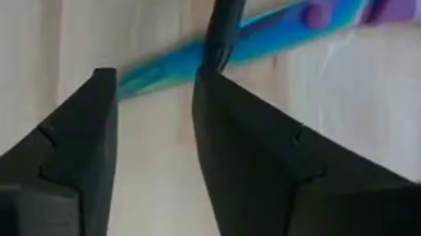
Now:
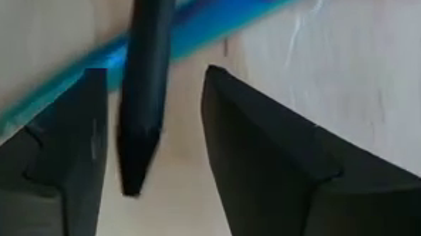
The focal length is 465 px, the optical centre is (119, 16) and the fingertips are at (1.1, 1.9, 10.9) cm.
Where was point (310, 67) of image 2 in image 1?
[336, 85]
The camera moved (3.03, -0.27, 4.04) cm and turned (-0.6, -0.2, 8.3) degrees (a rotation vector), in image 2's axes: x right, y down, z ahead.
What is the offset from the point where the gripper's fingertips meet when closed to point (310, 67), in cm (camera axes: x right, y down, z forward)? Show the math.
In image 1: (336, 85)
Lens distortion: small
With the camera's turn undone = (336, 85) rotated by (0.6, 0.2, -8.3) degrees = (345, 48)
Shift in x = 345 - 310 = 35 px
Pixels from centre = 345 - 119 = 226 px
Depth = (focal length * move right - pixels from centre * move ahead) / shift = (465 * 3.03 - 226 * 4.04) / 35 = (1408.95 - 913.04) / 35 = 495.91 / 35 = 14.2 cm
Right of the camera = (x - centre x) * depth / focal length = (310 - 119) * 14.2 / 465 = 5.8 cm
Down from the camera = (y - centre y) * depth / focal length = (67 - 16) * 14.2 / 465 = 1.6 cm
Offset = (right, down, depth) - fingertips = (5.8, 1.6, 14.2) - (1.1, 1.9, 10.9) = (4.7, -0.3, 3.3) cm
Between the fingers? no
